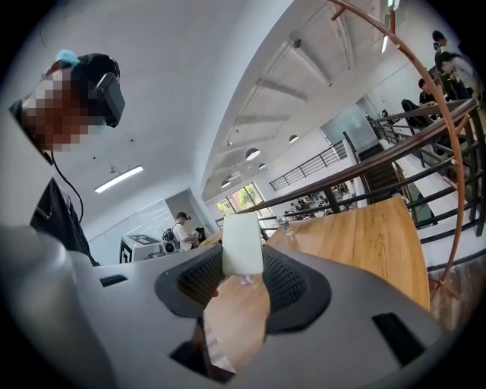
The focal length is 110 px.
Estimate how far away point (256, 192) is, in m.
6.98
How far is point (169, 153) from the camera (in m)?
2.72
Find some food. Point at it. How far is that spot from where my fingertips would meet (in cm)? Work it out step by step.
Where the fingertips would meet: pixel (234, 244), depth ≈ 10.7 cm
Food: pixel (244, 244), depth ≈ 10.2 cm
Forward = object depth - fingertip depth = 10.2 - 10.7 = -0.5 cm
Right of the fingertips ≈ 0.9 cm
Down from the fingertips ≈ -0.3 cm
Total distance = sqrt(forward^2 + right^2 + down^2) = sqrt((-0.5)^2 + 0.9^2 + (-0.3)^2) = 1.1 cm
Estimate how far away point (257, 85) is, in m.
2.38
